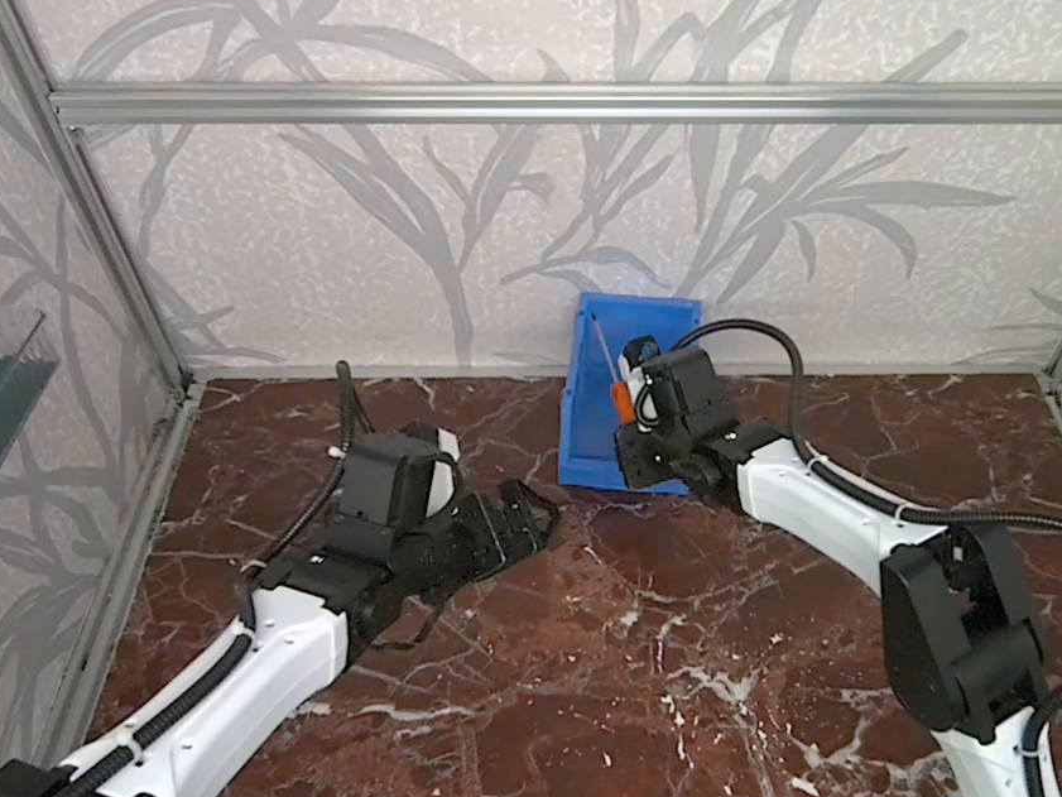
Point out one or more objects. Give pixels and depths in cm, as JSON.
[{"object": "horizontal aluminium frame bar", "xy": [70, 104], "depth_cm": 95.5}]
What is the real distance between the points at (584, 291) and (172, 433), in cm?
57.3
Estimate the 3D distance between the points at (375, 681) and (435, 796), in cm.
13.9
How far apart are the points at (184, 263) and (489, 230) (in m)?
0.377
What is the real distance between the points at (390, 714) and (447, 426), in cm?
39.1
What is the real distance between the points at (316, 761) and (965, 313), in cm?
95.7
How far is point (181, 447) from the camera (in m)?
1.181
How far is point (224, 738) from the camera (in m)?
0.493
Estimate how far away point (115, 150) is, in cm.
101.4
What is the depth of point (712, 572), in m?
1.042
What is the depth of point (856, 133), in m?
1.026
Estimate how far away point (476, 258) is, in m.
1.141
